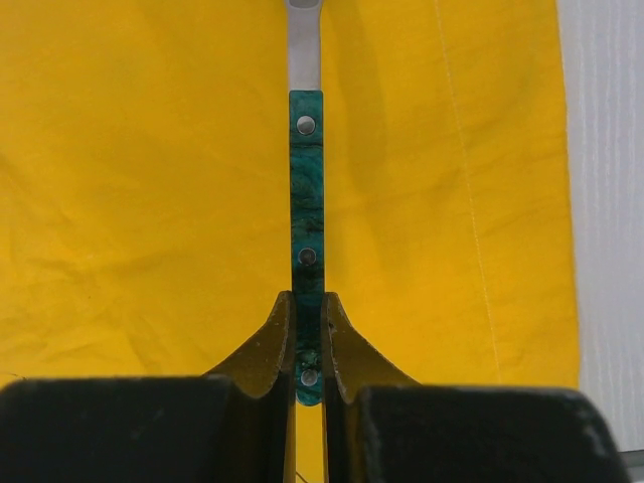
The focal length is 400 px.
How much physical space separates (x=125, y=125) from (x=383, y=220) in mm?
126

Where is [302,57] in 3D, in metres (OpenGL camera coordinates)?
(-0.006, 0.058, -0.122)

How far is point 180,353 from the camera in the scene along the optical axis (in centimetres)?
23.1

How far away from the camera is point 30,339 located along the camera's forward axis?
0.764ft

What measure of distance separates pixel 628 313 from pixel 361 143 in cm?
16.7

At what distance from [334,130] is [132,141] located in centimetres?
9.3

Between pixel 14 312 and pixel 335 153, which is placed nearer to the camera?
pixel 335 153

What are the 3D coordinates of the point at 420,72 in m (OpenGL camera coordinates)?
(0.040, 0.070, -0.159)

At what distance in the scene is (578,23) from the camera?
0.150m

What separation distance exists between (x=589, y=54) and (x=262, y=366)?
0.171m

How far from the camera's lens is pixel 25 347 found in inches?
9.29

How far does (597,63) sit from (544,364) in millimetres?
155

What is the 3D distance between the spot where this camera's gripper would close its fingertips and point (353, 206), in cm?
5.6

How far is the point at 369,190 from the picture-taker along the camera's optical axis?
0.181 metres

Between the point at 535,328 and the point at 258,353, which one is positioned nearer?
the point at 258,353

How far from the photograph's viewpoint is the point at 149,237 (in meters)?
0.200

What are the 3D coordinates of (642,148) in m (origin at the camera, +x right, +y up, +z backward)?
(0.138, 0.042, -0.168)

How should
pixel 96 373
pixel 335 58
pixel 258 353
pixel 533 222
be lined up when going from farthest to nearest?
pixel 96 373 > pixel 533 222 > pixel 335 58 > pixel 258 353

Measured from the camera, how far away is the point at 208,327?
0.221 meters

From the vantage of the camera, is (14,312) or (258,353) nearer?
(258,353)

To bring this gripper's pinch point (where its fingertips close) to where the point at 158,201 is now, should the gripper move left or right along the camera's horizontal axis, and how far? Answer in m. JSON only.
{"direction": "left", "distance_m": 0.076}

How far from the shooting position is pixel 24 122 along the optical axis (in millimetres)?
178

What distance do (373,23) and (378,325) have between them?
5.66 inches

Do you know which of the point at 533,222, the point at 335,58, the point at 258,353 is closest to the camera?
the point at 258,353

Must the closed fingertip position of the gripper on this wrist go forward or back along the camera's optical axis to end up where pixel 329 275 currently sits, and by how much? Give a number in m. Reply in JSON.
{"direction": "forward", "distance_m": 0.053}

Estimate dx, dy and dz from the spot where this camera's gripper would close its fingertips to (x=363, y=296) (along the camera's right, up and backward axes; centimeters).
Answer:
(2.6, -0.7, -5.7)

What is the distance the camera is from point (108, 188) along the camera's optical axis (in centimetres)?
19.0
